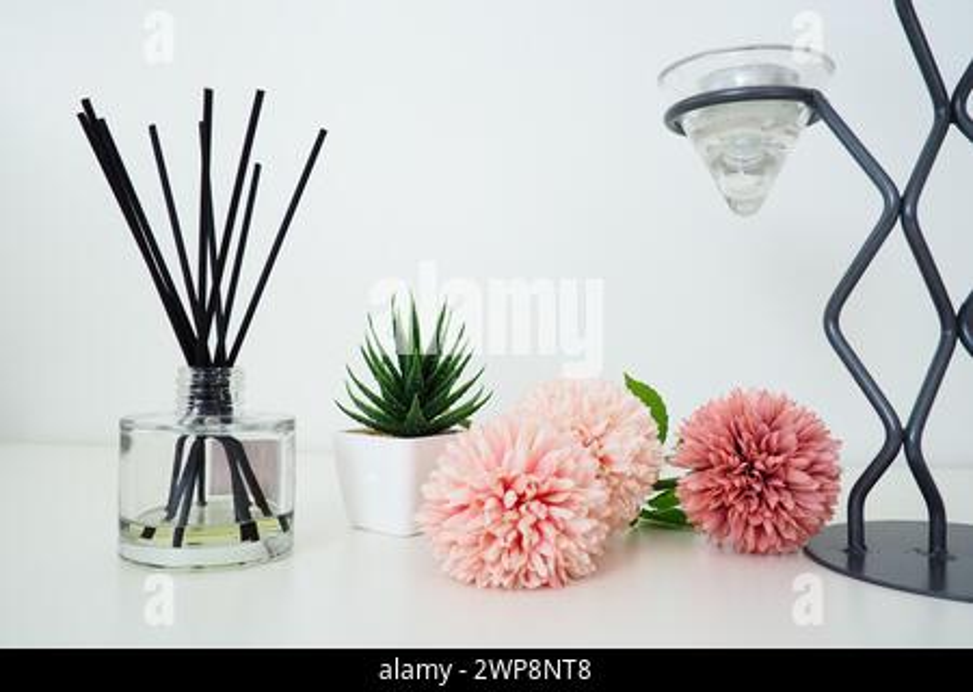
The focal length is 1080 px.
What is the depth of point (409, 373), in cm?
58.0
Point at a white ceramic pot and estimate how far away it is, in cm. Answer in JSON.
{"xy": [385, 478], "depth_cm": 56.5}
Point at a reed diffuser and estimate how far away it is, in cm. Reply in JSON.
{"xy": [208, 431], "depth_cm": 50.6}
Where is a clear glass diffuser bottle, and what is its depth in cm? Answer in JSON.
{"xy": [206, 478], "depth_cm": 51.0}
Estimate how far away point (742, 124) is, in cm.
50.6
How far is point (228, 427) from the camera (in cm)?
51.1
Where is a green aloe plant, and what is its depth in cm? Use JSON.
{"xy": [416, 379], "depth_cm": 57.9}
